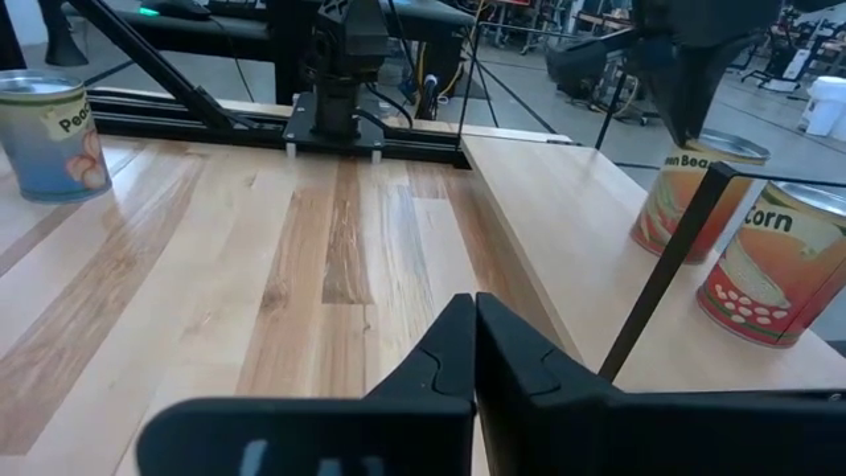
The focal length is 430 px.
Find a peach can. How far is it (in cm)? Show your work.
Pixel: (53, 132)
Endpoints: (30, 69), (66, 201)
Apparent span = sqrt((66 - 30)**2 + (201 - 69)**2) = 137 px
True span ~ 11.6 cm
Depth = focal length * true span / apparent span = 430 * 11.6 / 137 = 36.4 cm
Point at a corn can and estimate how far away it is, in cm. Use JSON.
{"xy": [780, 266], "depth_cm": 26.7}
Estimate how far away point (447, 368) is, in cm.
6.7
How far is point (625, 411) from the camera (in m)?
0.036
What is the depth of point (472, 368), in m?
0.068
